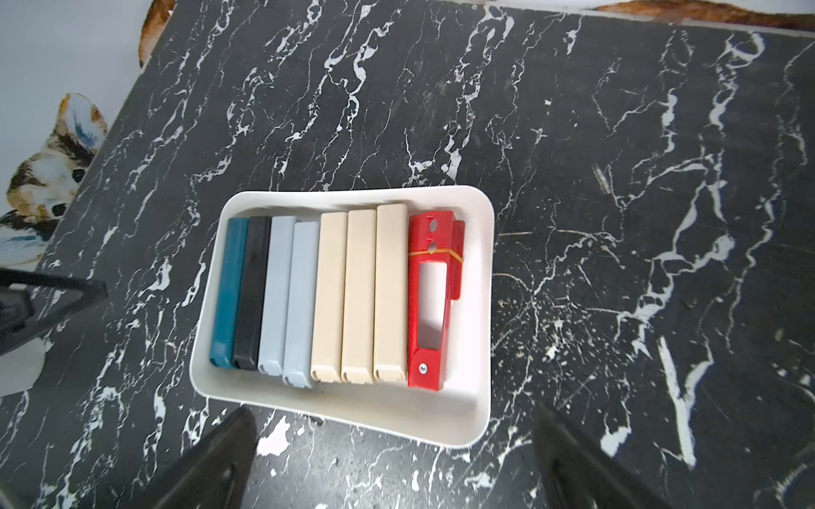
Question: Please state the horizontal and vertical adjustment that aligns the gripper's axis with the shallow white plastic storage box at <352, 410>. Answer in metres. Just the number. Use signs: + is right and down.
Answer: [-0.040, 0.129]

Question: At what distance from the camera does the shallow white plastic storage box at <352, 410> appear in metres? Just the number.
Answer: 0.243

